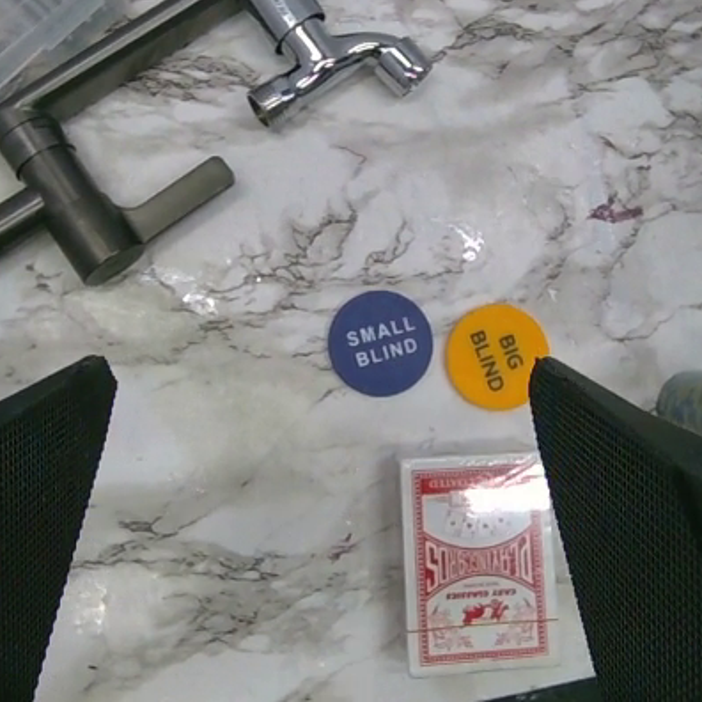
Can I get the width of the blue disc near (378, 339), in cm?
4.7 cm

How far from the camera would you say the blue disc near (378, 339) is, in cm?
31.5 cm

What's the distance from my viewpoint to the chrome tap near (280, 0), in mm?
305 mm

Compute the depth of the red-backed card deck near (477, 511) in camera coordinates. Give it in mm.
295 mm

